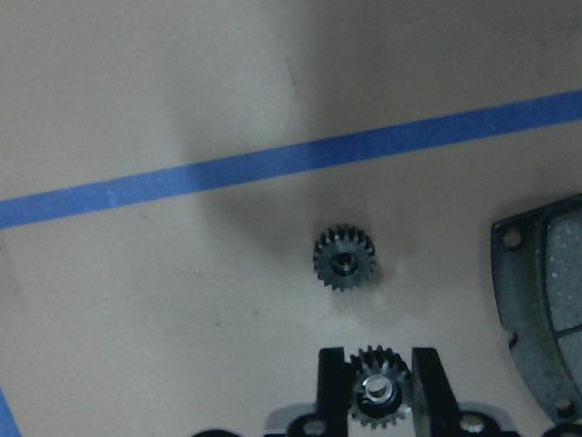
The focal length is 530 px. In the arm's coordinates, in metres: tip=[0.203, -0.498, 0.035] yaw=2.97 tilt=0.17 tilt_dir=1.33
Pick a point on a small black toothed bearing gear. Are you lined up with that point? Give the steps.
Small black toothed bearing gear: at (345, 262)
Going straight down, the gripper lands at: (377, 380)
Offset right in the image ≈ -0.009 m
Offset up in the image ≈ 0.025 m
Image right, in the arm's axes = (cos(yaw), sin(yaw)) = (cos(2.97), sin(2.97)) = (-0.985, 0.171)
Image up, in the arm's axes = (-sin(yaw), cos(yaw)) = (-0.171, -0.985)
Move = offset right * image right + offset up * image up = -0.009 * (-0.985, 0.171) + 0.025 * (-0.171, -0.985) = (0.005, -0.026) m
Target = tip + move = (0.203, -0.498) + (0.005, -0.026) = (0.208, -0.524) m
Length of the move = sqrt(0.005^2 + (-0.026)^2) = 0.026 m
Lined up (within 0.02 m)? 0.026 >= 0.02, so no
